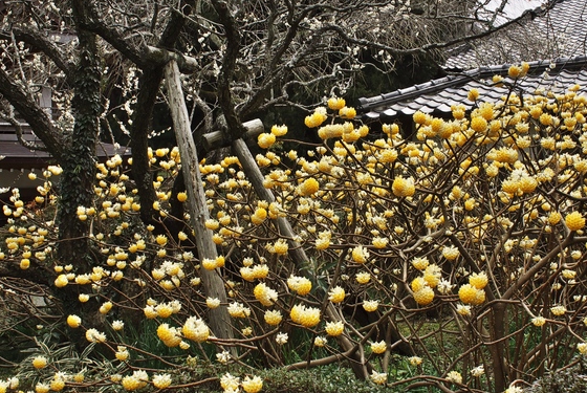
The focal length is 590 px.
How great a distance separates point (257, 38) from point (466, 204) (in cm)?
537

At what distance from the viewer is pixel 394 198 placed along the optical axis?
2.66 meters

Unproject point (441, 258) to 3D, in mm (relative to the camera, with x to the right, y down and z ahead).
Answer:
(834, 346, 3282)

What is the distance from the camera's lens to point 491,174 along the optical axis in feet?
7.81

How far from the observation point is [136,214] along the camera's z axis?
17.8 feet

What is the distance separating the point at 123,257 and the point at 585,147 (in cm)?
259

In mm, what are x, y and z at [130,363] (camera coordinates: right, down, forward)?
(-952, 978, 3578)

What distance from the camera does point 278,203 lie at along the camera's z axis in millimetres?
2934

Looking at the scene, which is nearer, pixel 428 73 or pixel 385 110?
pixel 385 110

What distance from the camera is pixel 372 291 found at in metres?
4.06

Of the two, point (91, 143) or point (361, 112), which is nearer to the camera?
point (91, 143)

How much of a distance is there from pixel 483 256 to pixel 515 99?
837mm

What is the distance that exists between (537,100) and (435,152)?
1.89 feet

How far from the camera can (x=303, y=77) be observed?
29.2 ft

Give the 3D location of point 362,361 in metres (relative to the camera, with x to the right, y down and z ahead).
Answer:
(0.29, 0.69, 2.50)

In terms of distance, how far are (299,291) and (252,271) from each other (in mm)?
271

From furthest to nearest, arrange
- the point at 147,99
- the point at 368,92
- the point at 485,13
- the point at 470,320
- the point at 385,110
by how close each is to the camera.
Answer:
the point at 368,92, the point at 385,110, the point at 485,13, the point at 147,99, the point at 470,320

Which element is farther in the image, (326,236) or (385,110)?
(385,110)

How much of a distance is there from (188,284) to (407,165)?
5.92 ft

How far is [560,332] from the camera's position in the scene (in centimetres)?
229

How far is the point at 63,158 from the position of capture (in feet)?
15.0

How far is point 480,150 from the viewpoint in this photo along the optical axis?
2.51 m

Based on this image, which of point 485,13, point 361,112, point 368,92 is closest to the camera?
point 485,13
